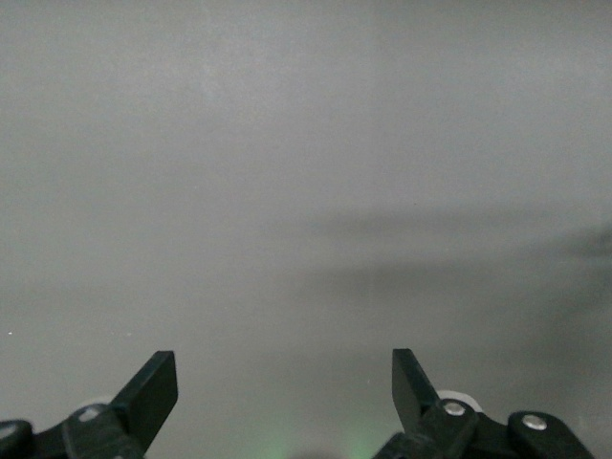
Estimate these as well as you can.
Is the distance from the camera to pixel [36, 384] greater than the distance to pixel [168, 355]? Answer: Yes.
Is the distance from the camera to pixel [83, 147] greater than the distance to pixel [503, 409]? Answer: No.
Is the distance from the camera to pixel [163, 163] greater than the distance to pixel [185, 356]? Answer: No.
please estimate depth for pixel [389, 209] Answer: About 529 mm.
